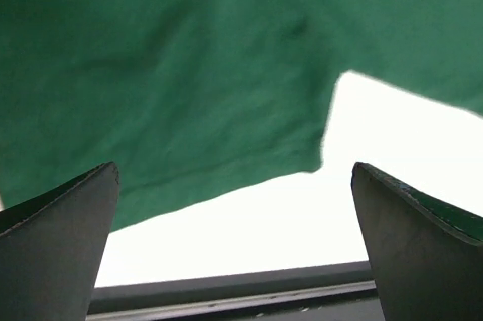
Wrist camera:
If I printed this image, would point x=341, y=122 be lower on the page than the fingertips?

no

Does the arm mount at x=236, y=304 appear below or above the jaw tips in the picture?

below

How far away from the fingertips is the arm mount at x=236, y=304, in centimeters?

17.1 centimeters

